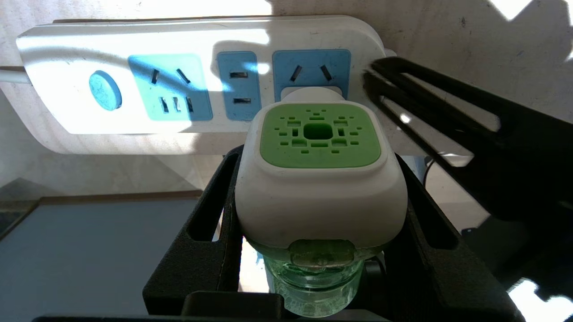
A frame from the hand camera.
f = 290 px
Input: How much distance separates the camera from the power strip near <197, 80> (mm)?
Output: In this image, the depth of the power strip near <197, 80> is roughly 156 mm.
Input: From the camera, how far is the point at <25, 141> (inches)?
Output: In camera coordinates, the point at <25, 141> has a depth of 46.3 in.
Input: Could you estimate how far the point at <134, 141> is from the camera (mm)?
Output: The point at <134, 141> sits 195 mm from the camera.
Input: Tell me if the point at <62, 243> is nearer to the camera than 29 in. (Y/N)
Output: N
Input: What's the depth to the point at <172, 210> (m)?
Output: From the lens, the point at <172, 210> is about 1.227 m away.
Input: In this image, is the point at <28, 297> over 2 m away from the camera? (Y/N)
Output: N
